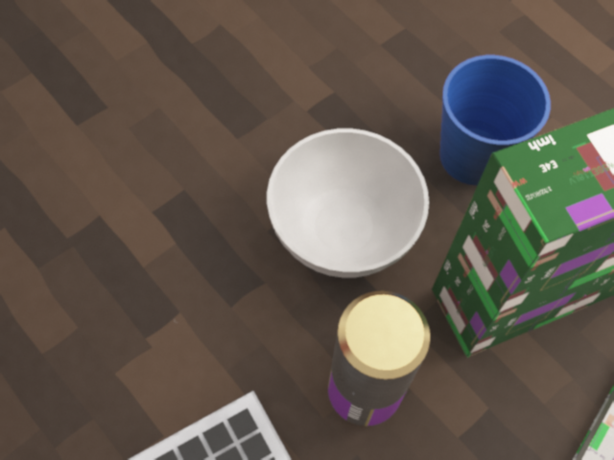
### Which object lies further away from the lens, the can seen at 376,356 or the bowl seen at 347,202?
The bowl

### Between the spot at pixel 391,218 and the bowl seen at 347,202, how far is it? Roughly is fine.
4 centimeters

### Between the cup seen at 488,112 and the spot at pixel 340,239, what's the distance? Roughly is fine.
16 centimeters

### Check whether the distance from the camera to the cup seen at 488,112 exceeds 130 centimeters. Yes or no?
No

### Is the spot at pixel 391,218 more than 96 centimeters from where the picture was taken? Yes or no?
No

